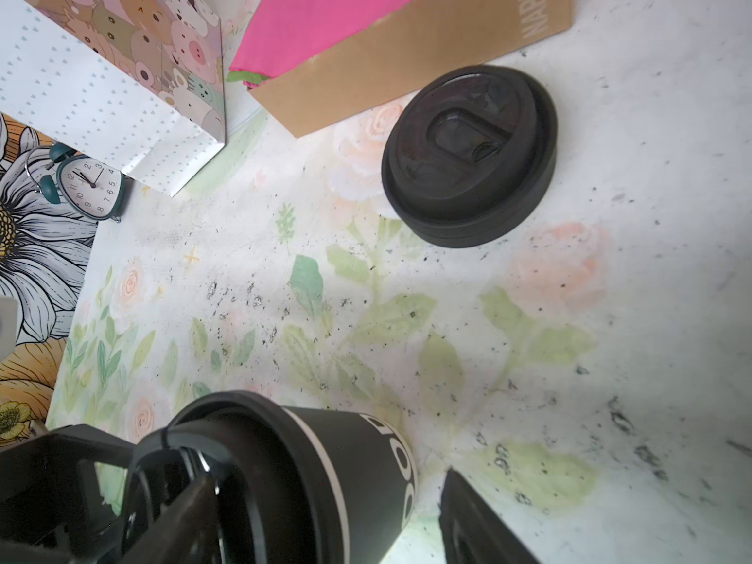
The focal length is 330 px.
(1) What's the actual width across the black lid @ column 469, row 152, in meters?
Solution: Somewhere near 0.084 meters.
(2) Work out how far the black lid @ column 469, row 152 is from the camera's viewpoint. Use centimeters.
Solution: 16.6 centimeters from the camera.
